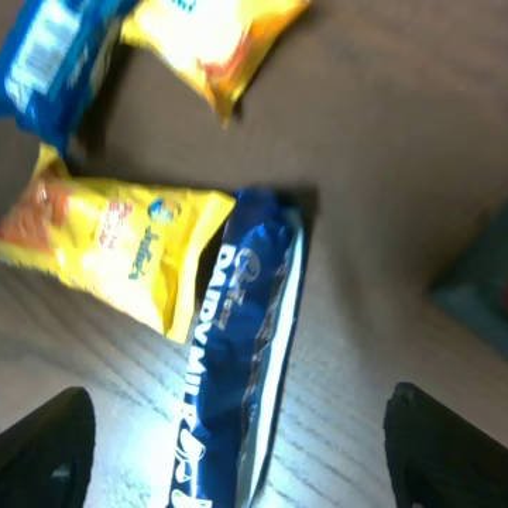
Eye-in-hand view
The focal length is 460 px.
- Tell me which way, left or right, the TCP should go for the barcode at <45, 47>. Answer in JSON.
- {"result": "left"}
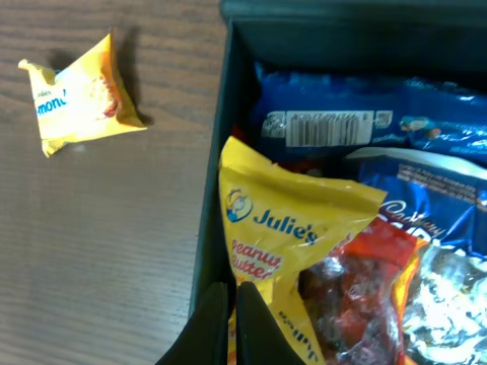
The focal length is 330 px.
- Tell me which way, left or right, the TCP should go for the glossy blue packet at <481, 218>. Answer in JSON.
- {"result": "right"}
